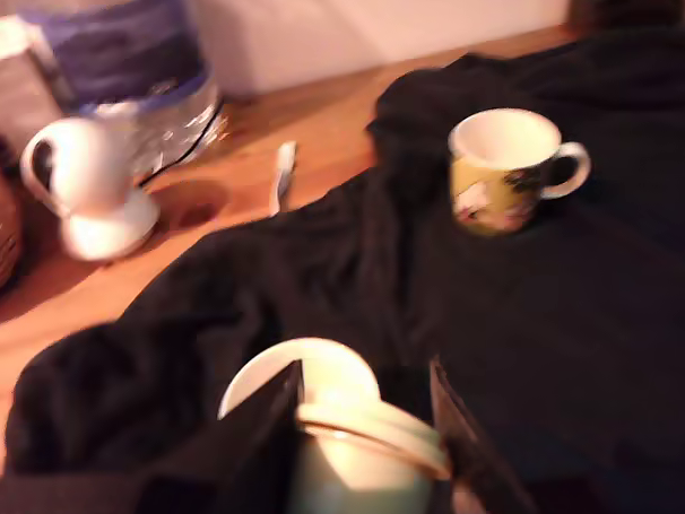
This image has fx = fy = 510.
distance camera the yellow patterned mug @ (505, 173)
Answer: 390 millimeters.
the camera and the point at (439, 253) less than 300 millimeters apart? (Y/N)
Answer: N.
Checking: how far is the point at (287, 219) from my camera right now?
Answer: 475 millimeters.
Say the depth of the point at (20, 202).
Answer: 537 millimeters.
